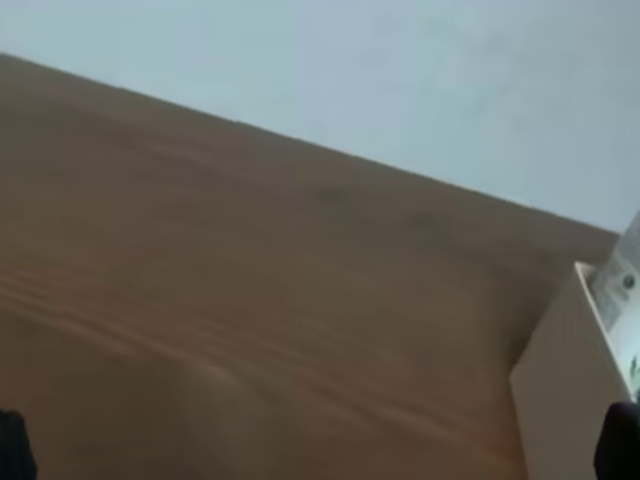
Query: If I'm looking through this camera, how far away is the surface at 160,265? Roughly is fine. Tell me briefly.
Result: The camera is separated from the surface at 160,265 by 15 in.
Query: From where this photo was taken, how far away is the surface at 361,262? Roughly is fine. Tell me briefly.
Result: Looking through the camera, the surface at 361,262 is about 18 in away.
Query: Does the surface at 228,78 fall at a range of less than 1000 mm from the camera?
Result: Yes
